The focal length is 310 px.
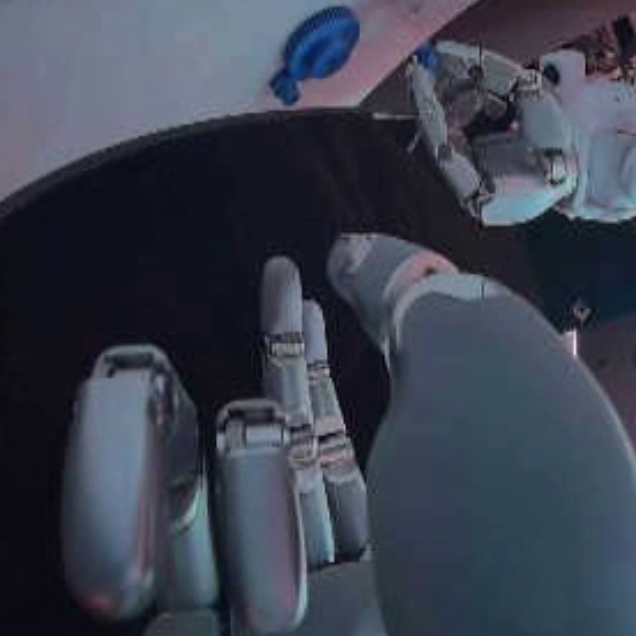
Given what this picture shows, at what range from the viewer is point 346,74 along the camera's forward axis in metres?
0.295

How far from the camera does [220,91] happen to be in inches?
8.35

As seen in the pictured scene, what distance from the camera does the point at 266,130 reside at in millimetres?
283

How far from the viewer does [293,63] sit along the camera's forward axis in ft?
0.706

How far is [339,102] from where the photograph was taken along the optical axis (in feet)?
1.151

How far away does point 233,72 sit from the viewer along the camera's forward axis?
20.2cm

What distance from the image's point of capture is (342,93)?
0.332 meters

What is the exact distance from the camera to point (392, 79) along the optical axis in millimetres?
360

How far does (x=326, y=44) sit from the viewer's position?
0.690 ft
